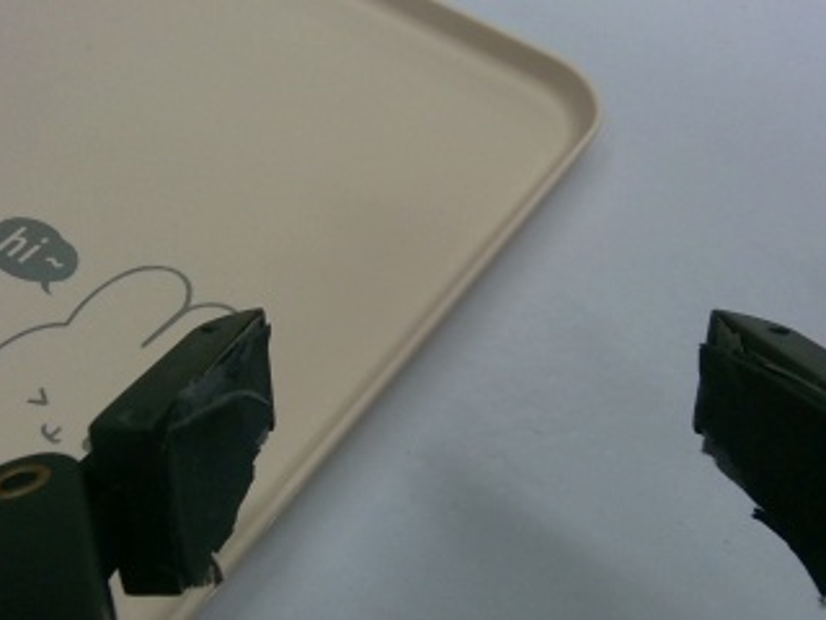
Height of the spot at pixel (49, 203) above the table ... 0.0 centimeters.
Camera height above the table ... 15.1 centimeters.
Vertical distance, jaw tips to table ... 5.2 centimeters.
